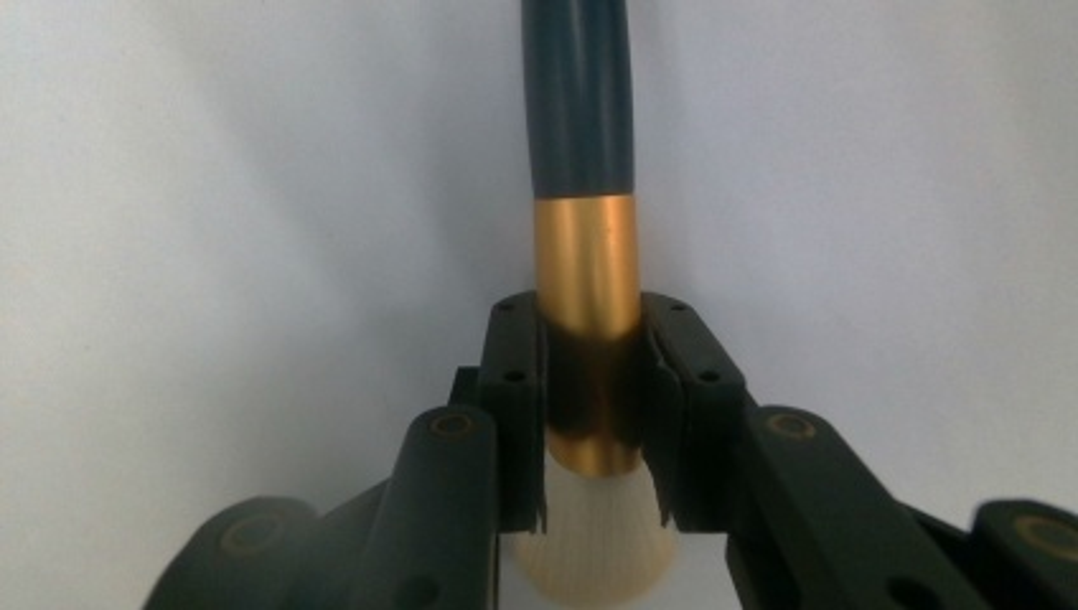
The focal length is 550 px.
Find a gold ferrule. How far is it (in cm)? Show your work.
Position in the image: (586, 224)
Edges: (585, 199), (595, 474)
Apparent span = √((595 - 585)² + (474 - 199)²) = 275 px
True span ≈ 3.8 cm
Depth = focal length · true span / apparent span = 550 · 3.8 / 275 = 7.6 cm
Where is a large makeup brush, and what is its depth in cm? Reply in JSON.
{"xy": [593, 562], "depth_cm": 7.8}
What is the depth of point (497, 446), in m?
0.063
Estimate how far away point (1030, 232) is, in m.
0.102
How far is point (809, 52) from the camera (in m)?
0.094
